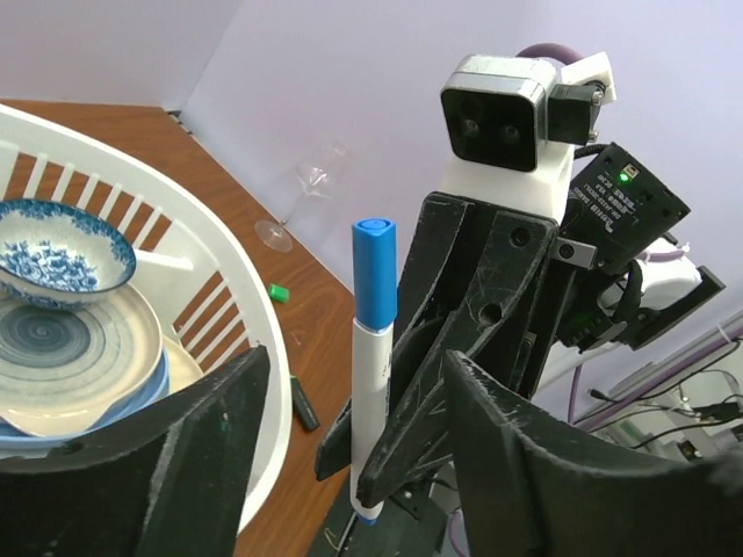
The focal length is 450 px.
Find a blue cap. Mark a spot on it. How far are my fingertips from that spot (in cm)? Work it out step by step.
Where the fingertips would meet: at (353, 357), depth ~ 14.8 cm
Blue cap: at (375, 243), depth ~ 12.0 cm
Ahead = object depth - fingertip depth = 12.0 - 14.8 = -2.8 cm
Right of the fingertips ~ 0.7 cm
Down from the fingertips ~ -3.5 cm
Straight-line distance = sqrt(ahead**2 + right**2 + down**2) = sqrt((-2.8)**2 + 0.7**2 + (-3.5)**2) = 4.5 cm
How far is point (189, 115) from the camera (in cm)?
97.3
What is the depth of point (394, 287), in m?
0.131
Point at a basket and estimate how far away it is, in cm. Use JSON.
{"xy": [52, 165], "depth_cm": 45.6}
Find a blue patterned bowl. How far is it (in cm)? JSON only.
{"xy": [65, 258], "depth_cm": 42.9}
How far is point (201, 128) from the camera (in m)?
0.972
